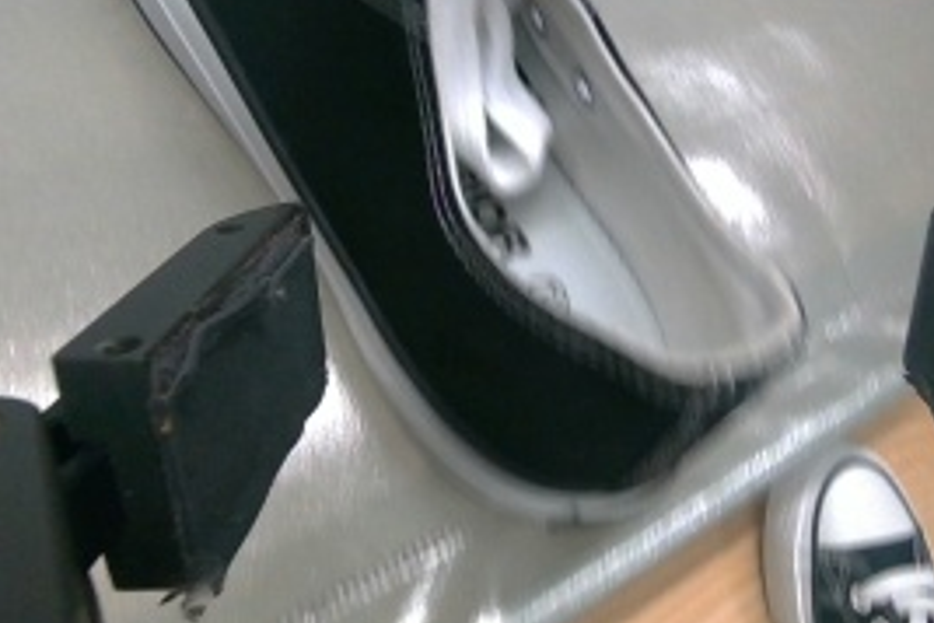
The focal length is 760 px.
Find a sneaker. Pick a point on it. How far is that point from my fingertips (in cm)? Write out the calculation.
Where the fingertips would meet: at (604, 226), depth ≈ 10.8 cm
Sneaker: at (865, 617), depth ≈ 34.7 cm
Forward = object depth - fingertip depth = 34.7 - 10.8 = 23.9 cm
Right of the fingertips ≈ 13.1 cm
Down from the fingertips ≈ 16.9 cm
Total distance = √(forward² + right² + down²) = √(23.9² + 13.1² + 16.9²) = 32.1 cm
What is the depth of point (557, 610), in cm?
35.1
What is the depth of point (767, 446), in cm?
41.7
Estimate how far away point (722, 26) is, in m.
0.51
